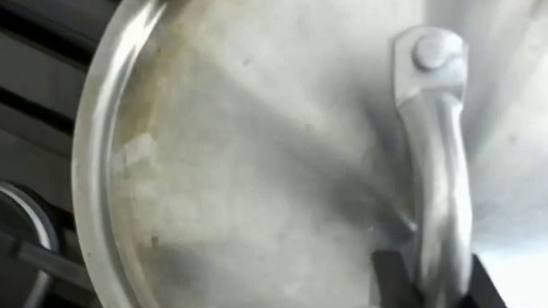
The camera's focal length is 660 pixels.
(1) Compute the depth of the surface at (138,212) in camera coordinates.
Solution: about 7.9 inches
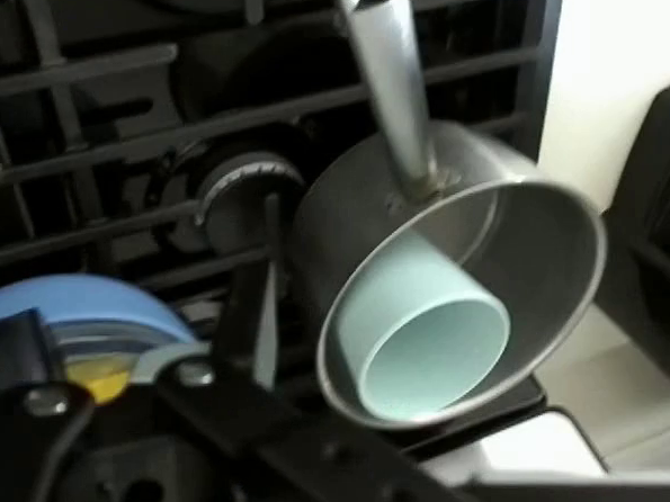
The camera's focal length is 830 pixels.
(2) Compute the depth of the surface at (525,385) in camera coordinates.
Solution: about 26.9 inches
